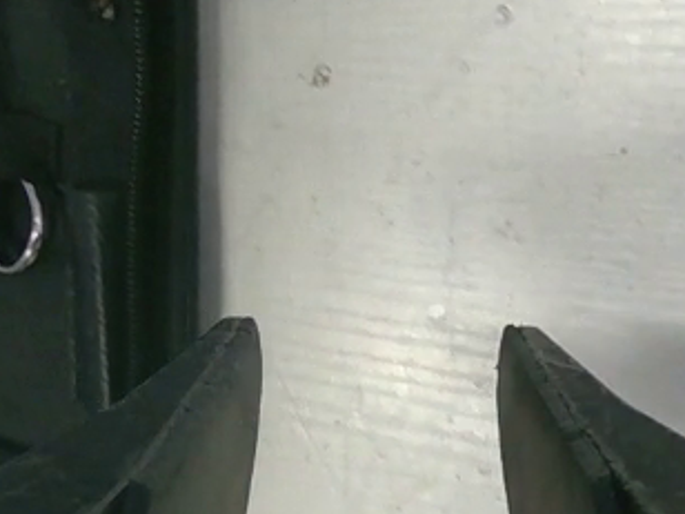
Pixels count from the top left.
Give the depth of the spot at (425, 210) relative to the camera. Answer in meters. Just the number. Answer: 0.204
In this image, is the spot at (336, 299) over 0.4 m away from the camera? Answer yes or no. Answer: No
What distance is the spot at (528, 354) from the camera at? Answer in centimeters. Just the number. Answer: 12.5
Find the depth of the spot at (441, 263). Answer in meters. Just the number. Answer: 0.204
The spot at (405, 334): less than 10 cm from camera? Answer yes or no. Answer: No
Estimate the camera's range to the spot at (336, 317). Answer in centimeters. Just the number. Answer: 21.8
